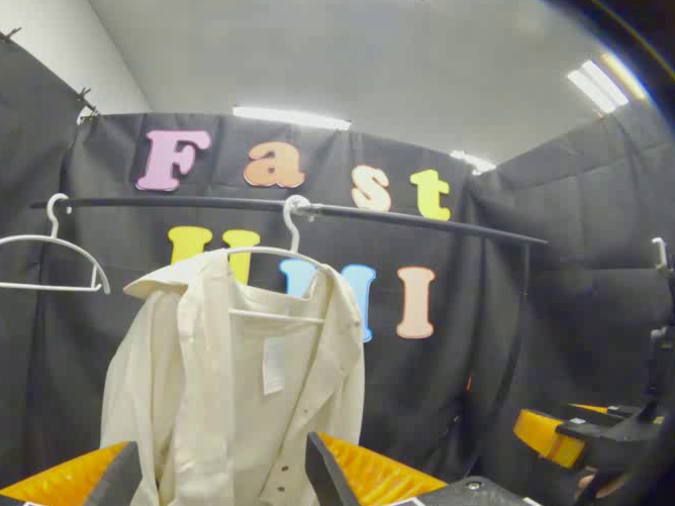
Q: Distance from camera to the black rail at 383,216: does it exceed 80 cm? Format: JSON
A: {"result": false}
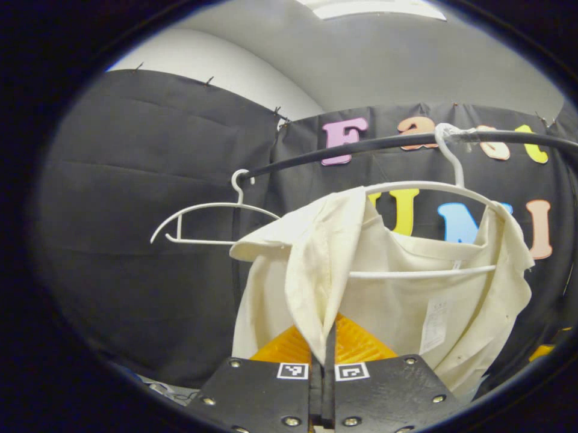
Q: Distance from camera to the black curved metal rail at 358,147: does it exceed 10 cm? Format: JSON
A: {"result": true}
